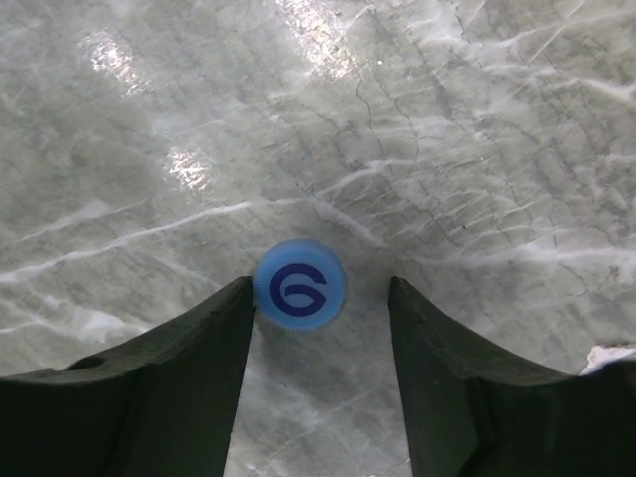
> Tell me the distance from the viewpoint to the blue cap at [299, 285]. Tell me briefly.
145 millimeters, roughly.
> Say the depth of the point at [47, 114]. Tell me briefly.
It's roughly 141 millimeters from the lens.
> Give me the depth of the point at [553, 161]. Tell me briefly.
Close to 135 millimeters.
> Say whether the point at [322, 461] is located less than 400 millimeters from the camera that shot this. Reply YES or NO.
YES.
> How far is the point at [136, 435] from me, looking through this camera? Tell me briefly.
65 millimeters, roughly.
